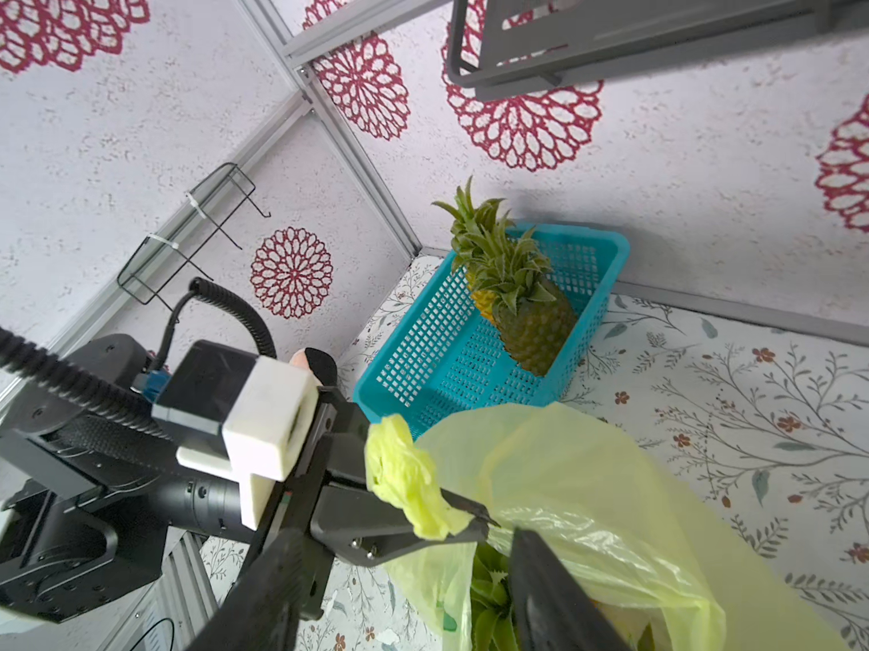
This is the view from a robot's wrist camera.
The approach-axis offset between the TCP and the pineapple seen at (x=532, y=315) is 0.358 m.
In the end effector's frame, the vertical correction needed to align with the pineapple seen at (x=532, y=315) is 0.096 m down.
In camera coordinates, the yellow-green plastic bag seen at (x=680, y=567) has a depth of 0.185 m.
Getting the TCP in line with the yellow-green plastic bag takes 0.131 m right and 0.088 m down.
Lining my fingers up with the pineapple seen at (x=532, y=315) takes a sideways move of 0.145 m right.
